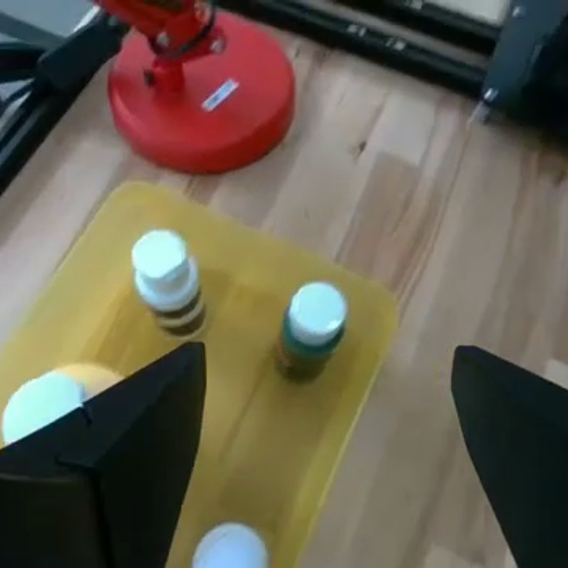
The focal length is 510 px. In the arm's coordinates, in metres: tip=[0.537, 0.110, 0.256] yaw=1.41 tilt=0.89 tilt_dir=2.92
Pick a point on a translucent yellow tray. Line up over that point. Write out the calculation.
Translucent yellow tray: pixel (276, 428)
Where the gripper would land: (274, 513)
Error right in the image ≈ 0.000 m
Error up in the image ≈ 0.049 m
Image right, in the arm's axes = (cos(yaw), sin(yaw)) = (cos(1.41), sin(1.41)) = (0.160, 0.987)
Image up, in the arm's axes = (-sin(yaw), cos(yaw)) = (-0.987, 0.160)
Move = error right · image right + error up · image up = 0.000 · (0.160, 0.987) + 0.049 · (-0.987, 0.160) = (-0.048, 0.008) m
Target = tip + move = (0.537, 0.110) + (-0.048, 0.008) = (0.489, 0.118) m
Length of the move = √((-0.048)² + 0.008²) = 0.049 m
Lined up already (within 0.02 m)? 0.049 ≥ 0.02, so no
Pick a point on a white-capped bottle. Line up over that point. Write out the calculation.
White-capped bottle: pixel (168, 286)
Where the gripper would land: (274, 513)
Error right in the image ≈ -0.062 m
Error up in the image ≈ 0.094 m
Image right, in the arm's axes = (cos(yaw), sin(yaw)) = (cos(1.41), sin(1.41)) = (0.160, 0.987)
Image up, in the arm's axes = (-sin(yaw), cos(yaw)) = (-0.987, 0.160)
Move = error right · image right + error up · image up = -0.062 · (0.160, 0.987) + 0.094 · (-0.987, 0.160) = (-0.103, -0.046) m
Target = tip + move = (0.537, 0.110) + (-0.103, -0.046) = (0.434, 0.064) m
Length of the move = √((-0.103)² + (-0.046)²) = 0.113 m
Lined up already (within 0.02 m)? 0.113 ≥ 0.02, so no
